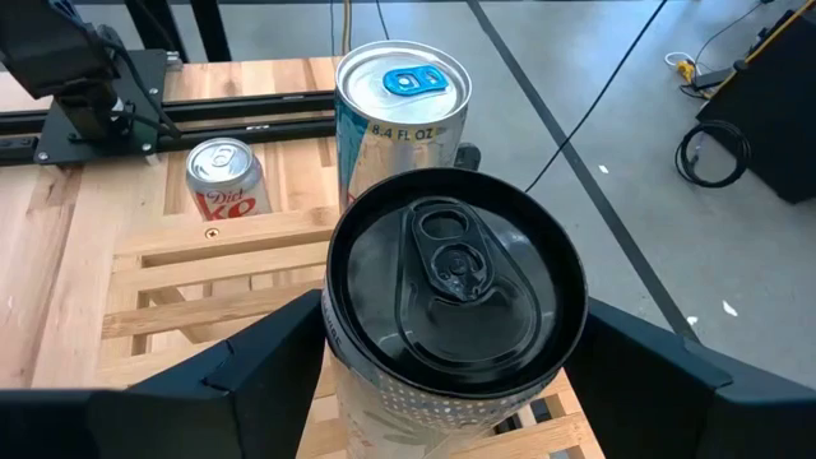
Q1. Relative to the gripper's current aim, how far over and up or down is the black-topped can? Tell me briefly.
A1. Translate 0 mm right and 12 mm up.

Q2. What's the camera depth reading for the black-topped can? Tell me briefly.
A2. 90 mm.

